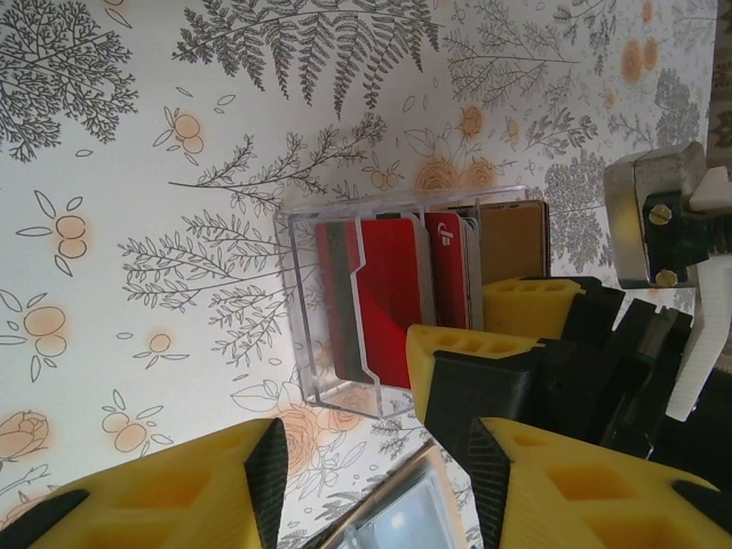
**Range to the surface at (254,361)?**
0.222 m

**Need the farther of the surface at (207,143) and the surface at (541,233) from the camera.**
The surface at (541,233)

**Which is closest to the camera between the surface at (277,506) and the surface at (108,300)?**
The surface at (277,506)

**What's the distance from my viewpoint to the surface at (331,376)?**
0.251 m

